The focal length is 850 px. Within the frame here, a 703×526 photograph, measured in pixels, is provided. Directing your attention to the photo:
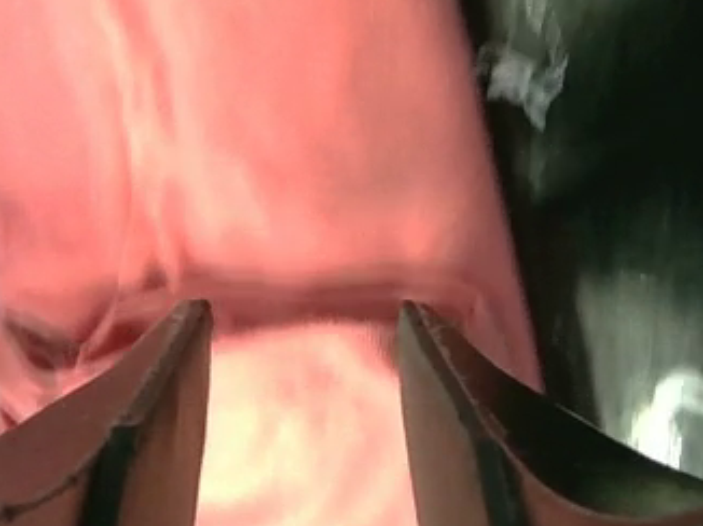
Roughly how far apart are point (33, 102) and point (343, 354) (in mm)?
107

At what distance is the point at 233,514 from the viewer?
234mm

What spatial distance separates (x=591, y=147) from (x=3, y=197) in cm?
18.0

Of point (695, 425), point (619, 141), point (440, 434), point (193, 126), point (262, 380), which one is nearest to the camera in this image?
point (440, 434)

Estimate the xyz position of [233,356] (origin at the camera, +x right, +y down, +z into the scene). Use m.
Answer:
(-0.027, 0.021, 0.192)

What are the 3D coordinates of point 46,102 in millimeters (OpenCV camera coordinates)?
(-78, -41, 209)

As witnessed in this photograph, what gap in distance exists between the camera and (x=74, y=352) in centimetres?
24.2

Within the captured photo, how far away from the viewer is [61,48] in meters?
0.19

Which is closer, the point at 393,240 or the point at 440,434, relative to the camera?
the point at 440,434

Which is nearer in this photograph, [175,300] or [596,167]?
[596,167]

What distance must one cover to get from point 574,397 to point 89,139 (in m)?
0.13

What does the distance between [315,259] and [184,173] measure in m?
0.04

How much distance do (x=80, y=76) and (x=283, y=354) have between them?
0.08 metres

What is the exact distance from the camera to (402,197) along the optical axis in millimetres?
149

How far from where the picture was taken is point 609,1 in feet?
0.37

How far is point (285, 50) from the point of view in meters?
0.14

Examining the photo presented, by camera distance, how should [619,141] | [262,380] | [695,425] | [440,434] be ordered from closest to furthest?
[440,434] < [619,141] < [695,425] < [262,380]

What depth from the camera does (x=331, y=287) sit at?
0.17m

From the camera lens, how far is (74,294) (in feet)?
0.77

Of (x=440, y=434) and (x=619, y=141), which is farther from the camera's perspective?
(x=619, y=141)

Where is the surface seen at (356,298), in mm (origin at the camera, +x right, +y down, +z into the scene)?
(1, 7, 165)

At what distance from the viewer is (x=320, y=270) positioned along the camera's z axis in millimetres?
167
